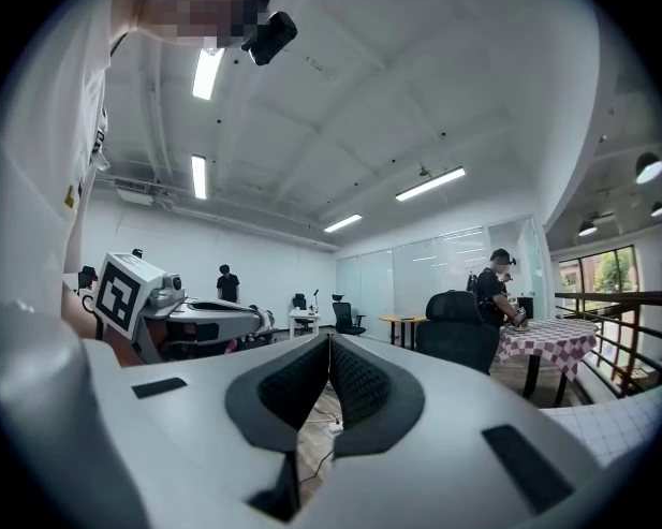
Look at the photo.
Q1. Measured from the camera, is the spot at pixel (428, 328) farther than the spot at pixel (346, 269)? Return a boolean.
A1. False

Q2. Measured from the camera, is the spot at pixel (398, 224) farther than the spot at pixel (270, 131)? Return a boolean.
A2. True

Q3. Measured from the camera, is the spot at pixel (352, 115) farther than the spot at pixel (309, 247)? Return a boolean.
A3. False

